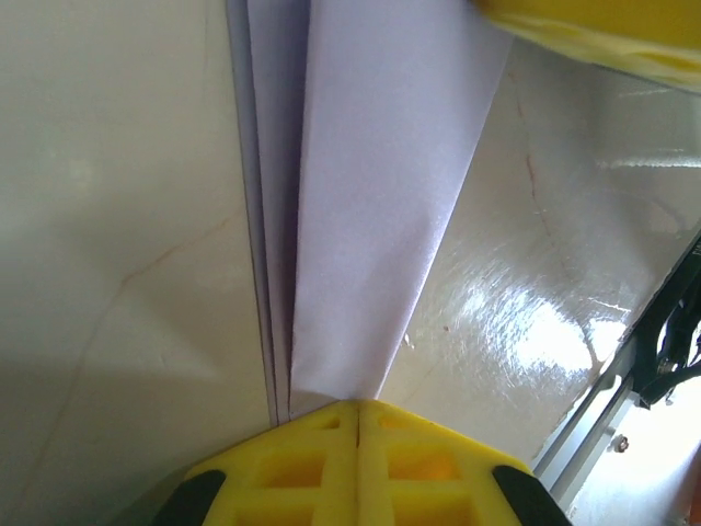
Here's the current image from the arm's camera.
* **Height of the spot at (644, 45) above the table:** 4.1cm
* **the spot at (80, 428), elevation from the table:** 0.0cm
